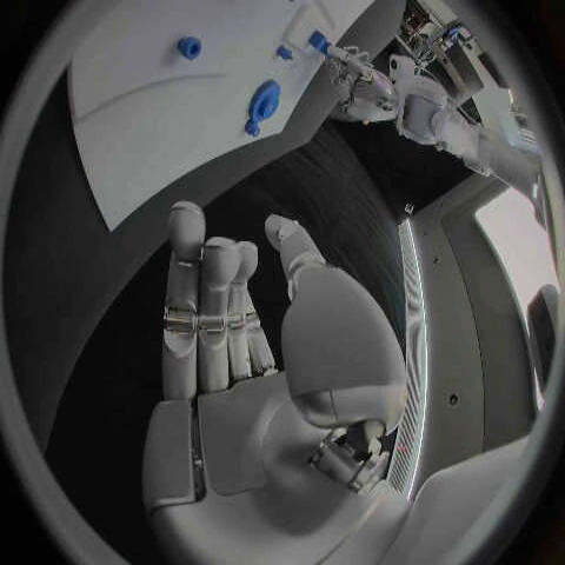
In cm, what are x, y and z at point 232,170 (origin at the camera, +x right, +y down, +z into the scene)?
(-9.2, -18.2, 28.8)

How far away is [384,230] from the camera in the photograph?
5.405ft

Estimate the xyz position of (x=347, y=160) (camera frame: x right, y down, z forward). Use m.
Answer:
(0.848, -1.173, 1.614)

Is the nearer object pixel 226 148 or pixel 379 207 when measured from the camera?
pixel 226 148

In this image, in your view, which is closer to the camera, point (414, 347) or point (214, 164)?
point (214, 164)

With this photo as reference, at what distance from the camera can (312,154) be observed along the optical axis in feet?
3.937

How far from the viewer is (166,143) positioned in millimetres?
111

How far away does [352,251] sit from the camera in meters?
1.103

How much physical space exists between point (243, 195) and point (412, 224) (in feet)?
8.307

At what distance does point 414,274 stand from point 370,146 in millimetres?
1571

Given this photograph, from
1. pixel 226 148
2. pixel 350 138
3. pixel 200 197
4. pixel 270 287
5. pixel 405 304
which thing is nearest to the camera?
pixel 226 148

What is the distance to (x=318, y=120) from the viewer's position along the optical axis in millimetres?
481

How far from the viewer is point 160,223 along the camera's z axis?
19.5 centimetres

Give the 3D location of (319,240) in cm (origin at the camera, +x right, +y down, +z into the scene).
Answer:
(25.1, -19.7, 93.2)

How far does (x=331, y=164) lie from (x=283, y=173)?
71.1cm

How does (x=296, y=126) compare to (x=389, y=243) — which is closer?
(x=296, y=126)

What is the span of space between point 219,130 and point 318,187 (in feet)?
3.530

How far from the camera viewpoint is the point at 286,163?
98.7 cm

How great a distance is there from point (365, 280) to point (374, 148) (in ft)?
6.045

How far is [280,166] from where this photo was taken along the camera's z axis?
0.947 m

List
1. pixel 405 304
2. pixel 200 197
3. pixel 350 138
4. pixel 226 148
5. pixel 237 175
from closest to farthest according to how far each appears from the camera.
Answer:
pixel 226 148 < pixel 200 197 < pixel 237 175 < pixel 405 304 < pixel 350 138

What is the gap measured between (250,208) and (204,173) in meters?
0.562

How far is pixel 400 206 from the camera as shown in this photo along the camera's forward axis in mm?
1996
